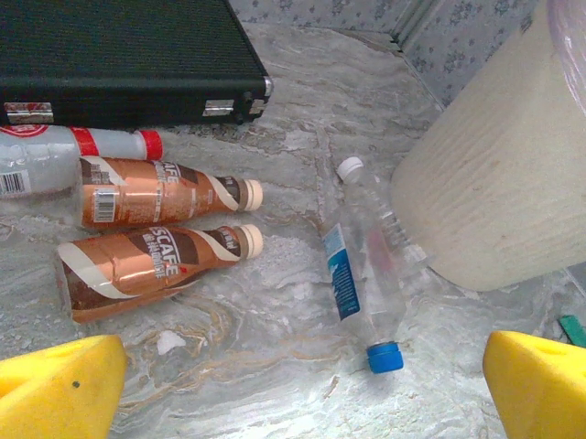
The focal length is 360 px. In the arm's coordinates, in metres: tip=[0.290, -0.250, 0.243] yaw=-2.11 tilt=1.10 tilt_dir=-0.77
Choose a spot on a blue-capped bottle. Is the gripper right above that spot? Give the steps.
Blue-capped bottle: pixel (362, 284)
Where the gripper would land: (179, 425)
Offset right in the picture: about 0.139 m
Offset up in the picture: about 0.117 m
Picture right, in the arm's axes = (cos(yaw), sin(yaw)) = (cos(-2.11), sin(-2.11)) = (-0.513, -0.858)
Picture up, in the arm's axes = (-sin(yaw), cos(yaw)) = (0.858, -0.513)
Move = offset right * picture right + offset up * picture up = 0.139 * (-0.513, -0.858) + 0.117 * (0.858, -0.513) = (0.029, -0.179) m
Target = tip + move = (0.290, -0.250) + (0.029, -0.179) = (0.319, -0.429) m
Distance to move = sqrt(0.029^2 + (-0.179)^2) = 0.181 m
Lined up (within 0.02 m)? 0.181 >= 0.02, so no
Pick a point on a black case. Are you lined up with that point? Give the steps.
Black case: pixel (118, 55)
Where the gripper would land: (179, 425)
Offset right in the picture: about -0.121 m
Offset up in the picture: about 0.291 m
Picture right, in the arm's axes = (cos(yaw), sin(yaw)) = (cos(-2.11), sin(-2.11)) = (-0.513, -0.858)
Picture up, in the arm's axes = (-sin(yaw), cos(yaw)) = (0.858, -0.513)
Move = offset right * picture right + offset up * picture up = -0.121 * (-0.513, -0.858) + 0.291 * (0.858, -0.513) = (0.312, -0.045) m
Target = tip + move = (0.290, -0.250) + (0.312, -0.045) = (0.602, -0.295) m
Distance to move = sqrt(0.312^2 + (-0.045)^2) = 0.315 m
Lined up (within 0.02 m)? 0.315 >= 0.02, so no
